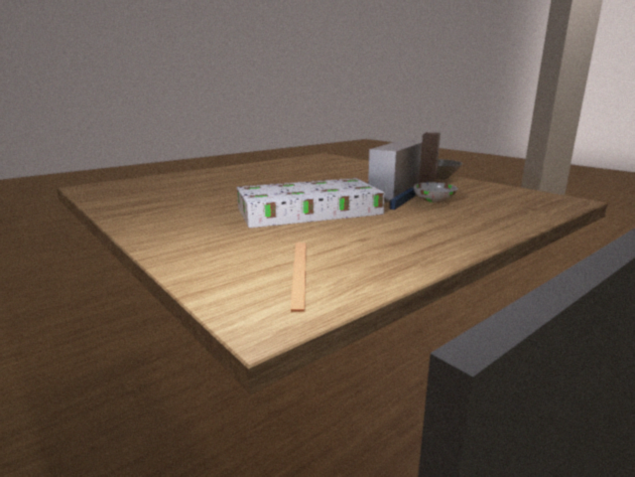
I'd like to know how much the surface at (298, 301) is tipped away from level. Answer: Around 0°
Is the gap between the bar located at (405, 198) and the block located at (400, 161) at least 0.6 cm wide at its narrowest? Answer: Yes
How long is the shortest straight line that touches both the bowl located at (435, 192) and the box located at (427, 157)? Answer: Around 1.3 cm
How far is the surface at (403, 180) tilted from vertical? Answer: Around 0°
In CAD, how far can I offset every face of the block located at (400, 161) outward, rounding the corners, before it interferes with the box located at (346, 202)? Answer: Around 1.8 cm
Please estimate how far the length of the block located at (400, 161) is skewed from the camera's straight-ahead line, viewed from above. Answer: Around 31°
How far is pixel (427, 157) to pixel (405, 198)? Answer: Around 12.3 cm
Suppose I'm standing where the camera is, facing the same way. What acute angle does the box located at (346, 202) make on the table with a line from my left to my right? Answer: Around 18°
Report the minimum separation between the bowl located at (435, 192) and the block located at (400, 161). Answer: Around 2.2 cm
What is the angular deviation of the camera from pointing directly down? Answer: Around 70°
